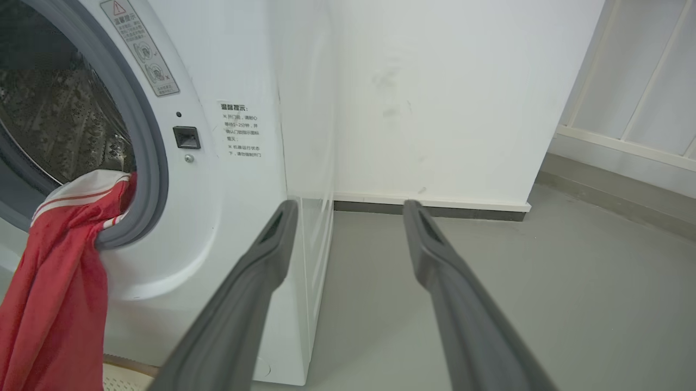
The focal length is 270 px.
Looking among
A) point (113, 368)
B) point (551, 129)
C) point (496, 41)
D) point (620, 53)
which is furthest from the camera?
point (620, 53)

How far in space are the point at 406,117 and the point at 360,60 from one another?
0.687 feet

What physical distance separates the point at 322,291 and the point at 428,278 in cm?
62.9

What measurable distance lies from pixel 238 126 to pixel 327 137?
1.184ft

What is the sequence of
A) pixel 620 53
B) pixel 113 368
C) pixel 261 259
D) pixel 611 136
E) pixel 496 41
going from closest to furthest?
pixel 261 259 < pixel 113 368 < pixel 496 41 < pixel 620 53 < pixel 611 136

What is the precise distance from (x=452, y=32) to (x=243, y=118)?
0.687 metres

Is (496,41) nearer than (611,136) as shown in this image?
Yes

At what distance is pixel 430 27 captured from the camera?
27.07 inches

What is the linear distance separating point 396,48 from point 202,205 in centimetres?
65.4

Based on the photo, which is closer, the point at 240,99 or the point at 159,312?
the point at 240,99

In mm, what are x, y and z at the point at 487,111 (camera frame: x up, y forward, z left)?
(235, 778, -409)

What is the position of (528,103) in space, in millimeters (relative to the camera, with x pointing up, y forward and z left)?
(252, 756, -517)

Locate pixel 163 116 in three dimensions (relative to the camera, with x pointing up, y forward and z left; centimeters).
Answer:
(7.1, 24.7, 17.1)

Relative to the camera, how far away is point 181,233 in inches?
12.64

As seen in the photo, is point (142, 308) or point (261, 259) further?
point (142, 308)

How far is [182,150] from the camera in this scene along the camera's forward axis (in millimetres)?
263

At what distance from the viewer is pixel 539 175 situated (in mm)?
1200

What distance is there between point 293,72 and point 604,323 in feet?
2.778

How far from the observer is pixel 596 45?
102.8 cm

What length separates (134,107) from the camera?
242 millimetres

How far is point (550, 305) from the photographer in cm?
64.3

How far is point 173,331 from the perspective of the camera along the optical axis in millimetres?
399

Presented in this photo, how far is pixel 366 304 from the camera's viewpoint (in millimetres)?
644
